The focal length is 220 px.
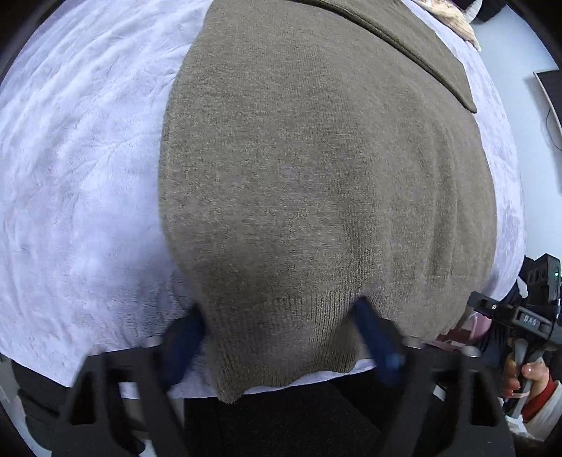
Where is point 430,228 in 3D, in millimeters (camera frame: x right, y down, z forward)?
(109, -8, 133)

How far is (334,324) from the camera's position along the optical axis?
0.110 metres

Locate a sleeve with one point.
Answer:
(422,42)

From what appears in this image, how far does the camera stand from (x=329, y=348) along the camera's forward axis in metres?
0.113

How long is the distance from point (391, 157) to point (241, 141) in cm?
9.3

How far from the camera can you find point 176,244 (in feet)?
0.292

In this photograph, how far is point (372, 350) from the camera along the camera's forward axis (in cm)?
7.9

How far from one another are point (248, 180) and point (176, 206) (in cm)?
3.5

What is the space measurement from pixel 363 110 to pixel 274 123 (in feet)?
0.203

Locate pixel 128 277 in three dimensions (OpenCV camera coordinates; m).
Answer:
(-0.074, 0.018, 0.084)

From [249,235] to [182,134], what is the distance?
2.39 inches

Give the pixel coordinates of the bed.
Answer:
[78, 158]

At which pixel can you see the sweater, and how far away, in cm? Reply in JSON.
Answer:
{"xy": [316, 158], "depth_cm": 10.4}

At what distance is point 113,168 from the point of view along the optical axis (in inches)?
3.29

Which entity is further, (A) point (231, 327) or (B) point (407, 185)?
(B) point (407, 185)

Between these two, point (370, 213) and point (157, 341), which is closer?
point (157, 341)

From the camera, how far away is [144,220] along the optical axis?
88 mm

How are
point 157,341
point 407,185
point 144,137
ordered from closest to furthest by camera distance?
point 157,341, point 144,137, point 407,185

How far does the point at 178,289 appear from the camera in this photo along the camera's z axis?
9.1 centimetres

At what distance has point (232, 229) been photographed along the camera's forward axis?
0.093 metres
